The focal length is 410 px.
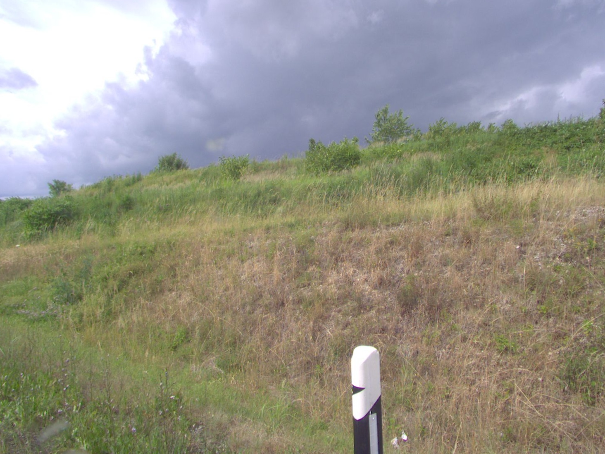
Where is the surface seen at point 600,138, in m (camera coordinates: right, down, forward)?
(12.87, -3.68, 17.15)

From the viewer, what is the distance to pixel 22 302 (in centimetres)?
928

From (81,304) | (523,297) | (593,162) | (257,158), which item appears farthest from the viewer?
(257,158)

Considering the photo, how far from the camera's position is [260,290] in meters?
7.09

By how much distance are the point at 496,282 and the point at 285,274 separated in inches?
139

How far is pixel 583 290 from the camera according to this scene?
477cm

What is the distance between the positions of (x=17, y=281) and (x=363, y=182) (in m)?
11.4

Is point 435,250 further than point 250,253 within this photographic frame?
No

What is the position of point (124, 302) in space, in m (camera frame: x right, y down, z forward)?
(-3.65, 1.49, 8.45)

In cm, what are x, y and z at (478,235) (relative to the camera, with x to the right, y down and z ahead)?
(276, 13, 628)

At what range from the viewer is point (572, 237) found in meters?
5.53

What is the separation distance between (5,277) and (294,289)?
8.69 m

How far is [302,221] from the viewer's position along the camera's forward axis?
9.57 metres

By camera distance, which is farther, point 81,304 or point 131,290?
point 131,290

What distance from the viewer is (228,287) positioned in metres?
7.68

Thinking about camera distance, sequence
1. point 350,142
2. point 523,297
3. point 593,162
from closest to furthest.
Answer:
point 523,297 < point 593,162 < point 350,142

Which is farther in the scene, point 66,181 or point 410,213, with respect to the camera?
point 66,181

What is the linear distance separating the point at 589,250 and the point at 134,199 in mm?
21866

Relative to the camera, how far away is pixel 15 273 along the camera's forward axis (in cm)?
1238

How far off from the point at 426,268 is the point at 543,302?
1.70 meters

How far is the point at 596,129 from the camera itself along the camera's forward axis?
58.1ft

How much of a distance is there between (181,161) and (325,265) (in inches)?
2084

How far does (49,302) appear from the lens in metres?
9.02
